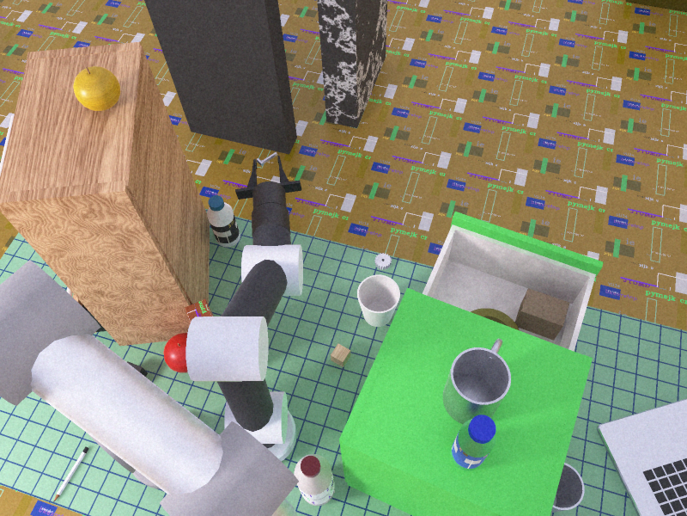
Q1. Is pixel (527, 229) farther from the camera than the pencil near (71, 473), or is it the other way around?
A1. pixel (527, 229)

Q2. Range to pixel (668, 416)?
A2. 1.12 m

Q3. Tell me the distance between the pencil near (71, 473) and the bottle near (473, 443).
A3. 0.76 m

